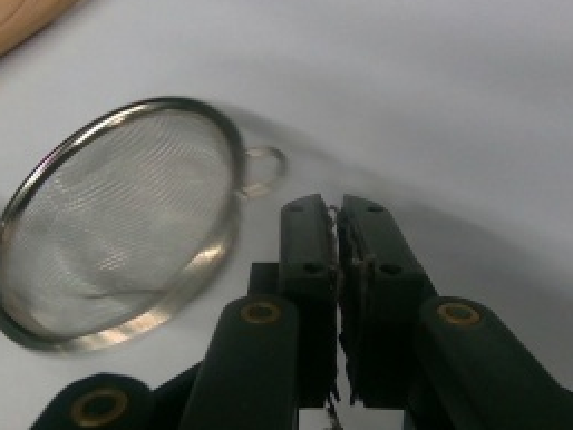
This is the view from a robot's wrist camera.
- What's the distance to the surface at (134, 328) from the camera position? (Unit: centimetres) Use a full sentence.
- The range from the camera to the surface at (134, 328) is 13.5 centimetres.
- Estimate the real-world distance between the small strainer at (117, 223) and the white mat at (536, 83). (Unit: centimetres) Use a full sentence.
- The direct distance between the small strainer at (117, 223) and the white mat at (536, 83) works out to 12.2 centimetres.
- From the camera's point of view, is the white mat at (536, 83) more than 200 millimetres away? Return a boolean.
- False
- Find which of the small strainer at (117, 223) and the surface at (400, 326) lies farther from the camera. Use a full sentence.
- From the camera's viewpoint, the farther of the small strainer at (117, 223) and the surface at (400, 326) is the small strainer at (117, 223).
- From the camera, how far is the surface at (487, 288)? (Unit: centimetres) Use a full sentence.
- From the lens, the surface at (487, 288) is about 12.0 centimetres away.
